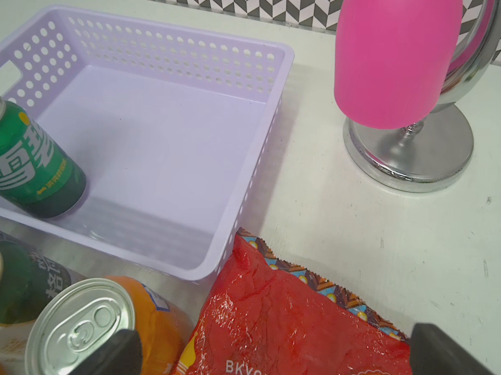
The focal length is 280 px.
Input: How far left or right, up or down, and forward or back must the fingertips move to reach the red snack bag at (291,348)?
Output: Estimate: 2.3 cm right, 11.3 cm down and 7.1 cm forward.
Input: How far left or right, up or down, and forward or back must the fingertips move to reach the lilac basket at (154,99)?
Output: Estimate: 14.0 cm left, 0.3 cm up and 31.7 cm forward.
Input: how much do we shift the wrist sideways to center the fingers on the orange can at (101,306)
Output: Should be 8.7 cm left.
Input: Report the distance the orange can at (101,306) lies ahead of the fingertips along the gripper's heading.
Output: Approximately 4.3 cm.
